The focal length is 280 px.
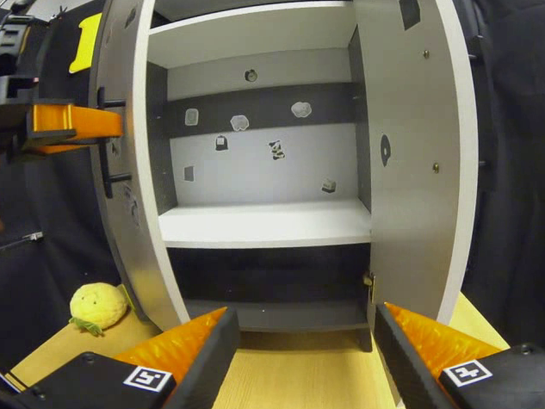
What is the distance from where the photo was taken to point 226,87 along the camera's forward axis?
613 millimetres

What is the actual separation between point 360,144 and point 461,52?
449mm

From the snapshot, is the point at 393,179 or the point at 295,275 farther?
the point at 295,275

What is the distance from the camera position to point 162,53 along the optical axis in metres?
0.50

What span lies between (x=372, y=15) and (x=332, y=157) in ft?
1.32

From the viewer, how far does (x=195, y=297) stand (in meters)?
0.62

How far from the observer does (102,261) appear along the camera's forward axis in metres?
0.89

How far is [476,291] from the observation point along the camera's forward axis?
2.782ft

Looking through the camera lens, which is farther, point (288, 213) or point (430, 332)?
point (288, 213)

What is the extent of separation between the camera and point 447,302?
16.7cm

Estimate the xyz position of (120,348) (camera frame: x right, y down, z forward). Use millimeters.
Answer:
(-385, 403, 514)

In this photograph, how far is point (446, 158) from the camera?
15.8cm

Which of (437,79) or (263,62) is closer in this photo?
(437,79)

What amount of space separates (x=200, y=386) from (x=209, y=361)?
0.02 metres

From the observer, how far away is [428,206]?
7.78 inches

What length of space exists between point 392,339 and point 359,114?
1.729 ft

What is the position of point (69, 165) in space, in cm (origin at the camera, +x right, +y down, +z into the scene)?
(-71.6, -13.5, 76.1)
